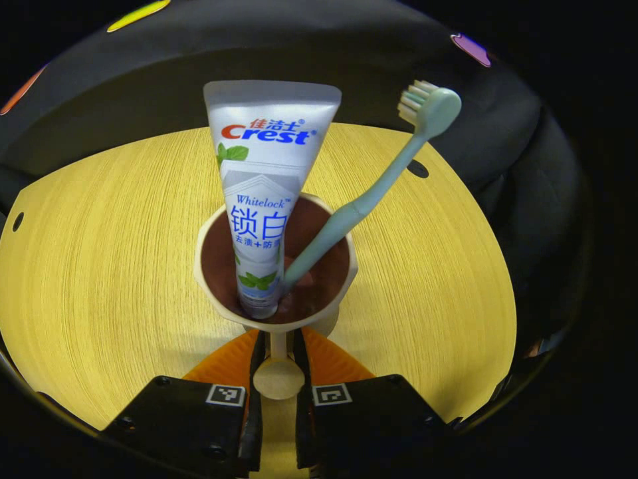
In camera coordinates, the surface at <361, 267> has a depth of 27.6 centimetres.
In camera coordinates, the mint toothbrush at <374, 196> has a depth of 9.1 centimetres.
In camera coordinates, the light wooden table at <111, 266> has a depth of 18.8 centimetres.
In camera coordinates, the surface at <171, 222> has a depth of 24.3 centimetres.
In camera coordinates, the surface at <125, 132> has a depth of 21.4 centimetres.
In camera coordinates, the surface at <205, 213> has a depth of 25.9 centimetres.
